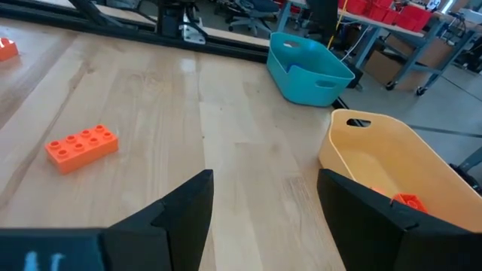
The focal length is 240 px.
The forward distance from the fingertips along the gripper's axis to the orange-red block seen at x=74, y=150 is 13.8 cm.
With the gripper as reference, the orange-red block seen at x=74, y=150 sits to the left.
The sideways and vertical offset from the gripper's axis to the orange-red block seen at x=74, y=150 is 18.9 cm left and 4.9 cm down.
